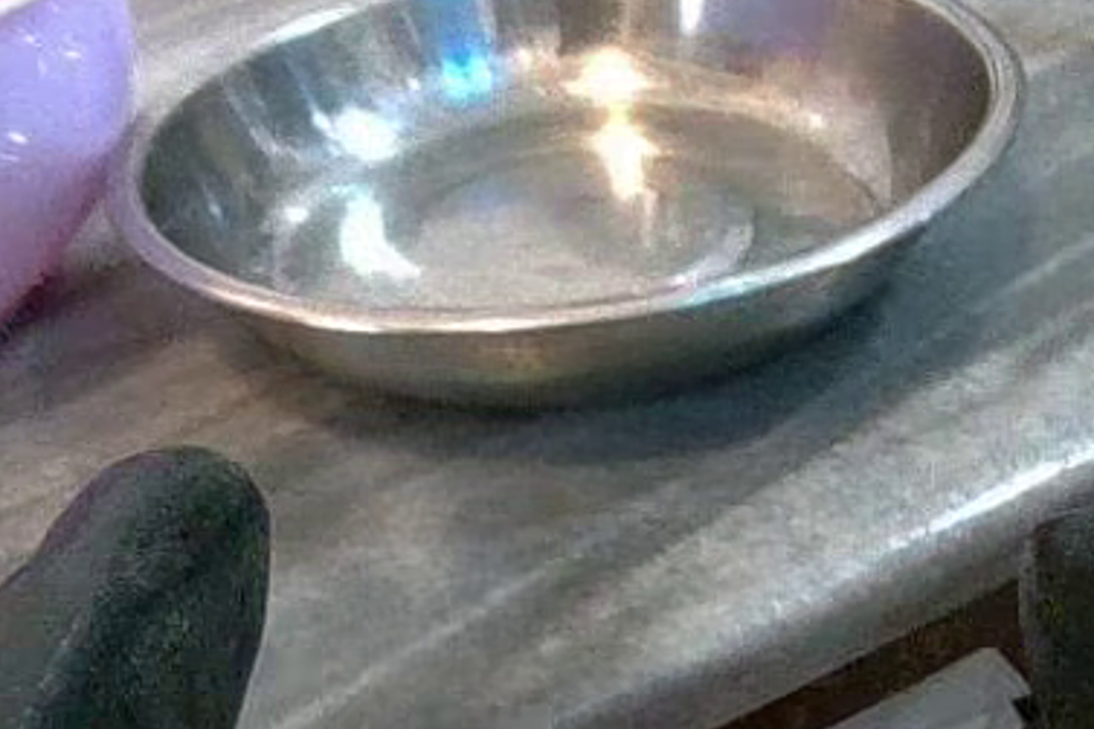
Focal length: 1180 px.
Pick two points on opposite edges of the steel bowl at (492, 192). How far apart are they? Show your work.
True size ≈ 14.0 cm
Edges: (137, 250), (1013, 108)
Size in the image = √((1013 - 137)² + (250 - 108)²) = 887 px
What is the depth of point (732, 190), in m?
0.226
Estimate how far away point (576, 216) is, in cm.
22.7
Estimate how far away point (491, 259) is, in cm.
22.0
